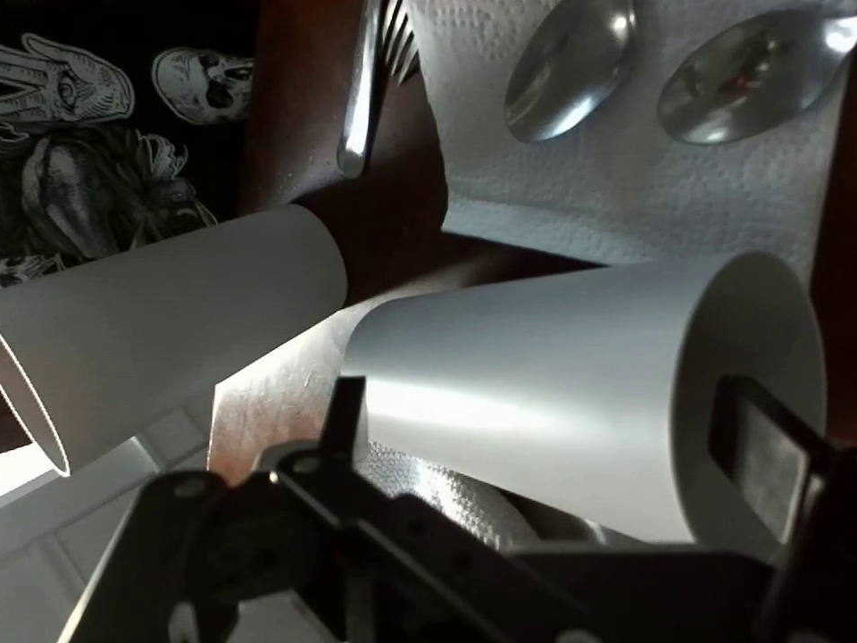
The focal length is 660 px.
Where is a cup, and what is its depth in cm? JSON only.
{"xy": [116, 336], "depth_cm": 28.5}
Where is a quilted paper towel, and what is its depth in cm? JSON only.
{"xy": [608, 195], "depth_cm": 23.2}
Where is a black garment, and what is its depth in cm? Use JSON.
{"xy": [45, 114], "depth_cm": 39.0}
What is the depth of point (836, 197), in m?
0.19
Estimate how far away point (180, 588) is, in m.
0.09
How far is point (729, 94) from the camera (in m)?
0.18
